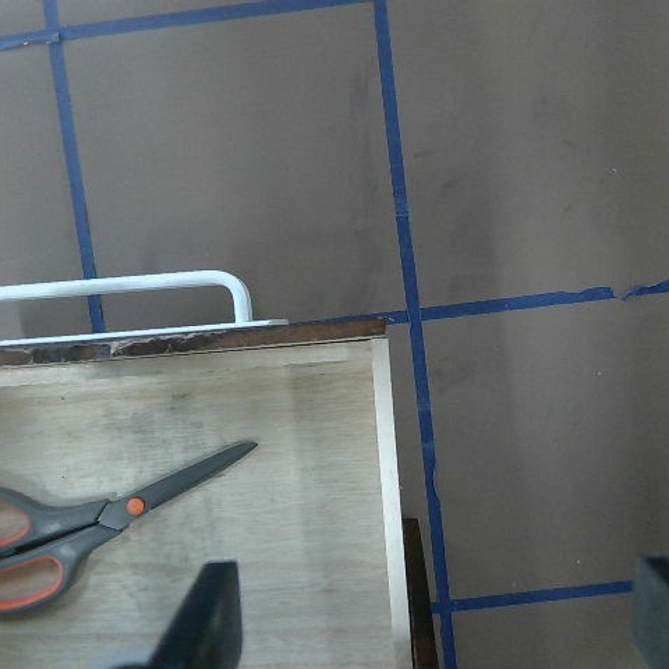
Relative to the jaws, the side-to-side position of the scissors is 21.3 cm to the left.
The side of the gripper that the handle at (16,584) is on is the left.
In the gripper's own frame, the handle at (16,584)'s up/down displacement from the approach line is 10.7 cm down.
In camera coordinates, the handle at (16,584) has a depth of 37.4 cm.
